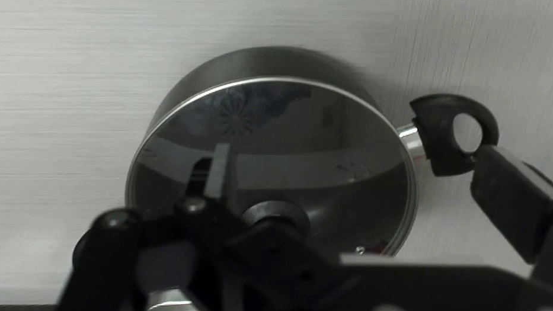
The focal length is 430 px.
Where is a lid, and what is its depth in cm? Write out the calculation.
Position in the image: (319, 173)
Edge pixels: (148, 135), (414, 183)
Size in the image = sqrt((414 - 148)^2 + (183 - 135)^2) = 270 px
Real size ≈ 22.0 cm
Depth = focal length * real size / size in the image = 430 * 22.0 / 270 = 35.0 cm
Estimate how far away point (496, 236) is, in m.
0.546
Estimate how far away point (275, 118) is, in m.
0.339
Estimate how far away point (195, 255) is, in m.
0.113
